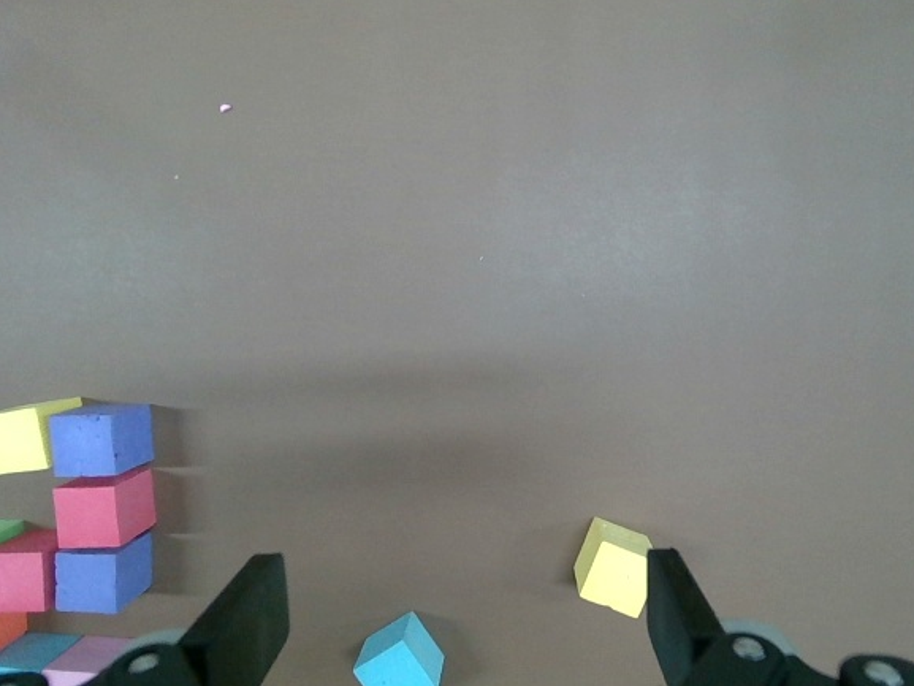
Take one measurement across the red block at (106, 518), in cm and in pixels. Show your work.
Real size ≈ 6.5 cm
Edge pixels: (102, 479), (109, 547)
Size in the image = sqrt((109 - 102)^2 + (547 - 479)^2) = 68 px
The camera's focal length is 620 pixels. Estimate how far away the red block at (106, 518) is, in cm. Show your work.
Depth = focal length * real size / size in the image = 620 * 6.5 / 68 = 59.3 cm
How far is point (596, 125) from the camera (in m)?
0.59
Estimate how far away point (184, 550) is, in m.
0.64
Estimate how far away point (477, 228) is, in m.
0.60
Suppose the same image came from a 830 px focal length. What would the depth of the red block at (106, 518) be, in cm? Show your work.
Depth = focal length * real size / size in the image = 830 * 6.5 / 68 = 79.3 cm
